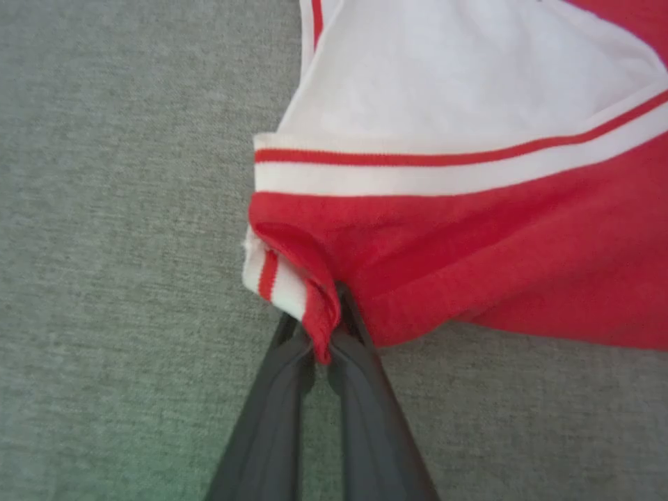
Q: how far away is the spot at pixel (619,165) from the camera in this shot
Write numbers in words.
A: Eleven centimetres
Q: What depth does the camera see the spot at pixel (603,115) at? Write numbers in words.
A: Twelve centimetres
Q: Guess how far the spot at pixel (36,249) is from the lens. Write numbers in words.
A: Ten centimetres
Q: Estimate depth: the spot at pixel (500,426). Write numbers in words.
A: Ten centimetres
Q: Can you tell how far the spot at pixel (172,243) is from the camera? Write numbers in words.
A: Ten centimetres
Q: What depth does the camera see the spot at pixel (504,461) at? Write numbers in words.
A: Ten centimetres
